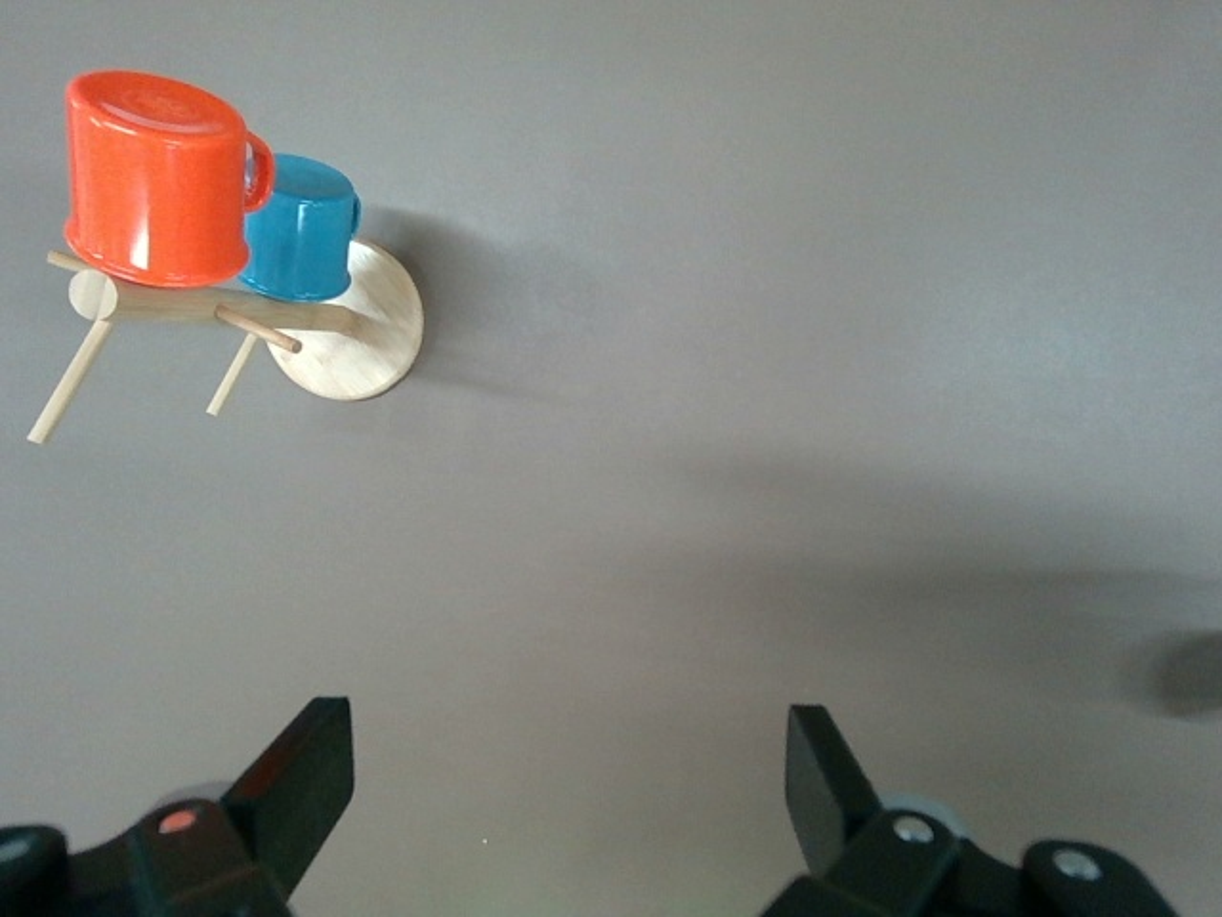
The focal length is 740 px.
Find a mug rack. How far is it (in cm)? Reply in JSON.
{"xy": [354, 342], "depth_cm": 60.2}
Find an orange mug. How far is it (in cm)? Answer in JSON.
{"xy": [163, 195], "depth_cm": 31.4}
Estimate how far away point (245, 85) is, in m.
0.583
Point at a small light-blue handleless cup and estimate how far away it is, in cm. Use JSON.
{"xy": [298, 237], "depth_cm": 45.1}
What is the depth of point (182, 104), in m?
0.323
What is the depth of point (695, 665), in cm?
65.1
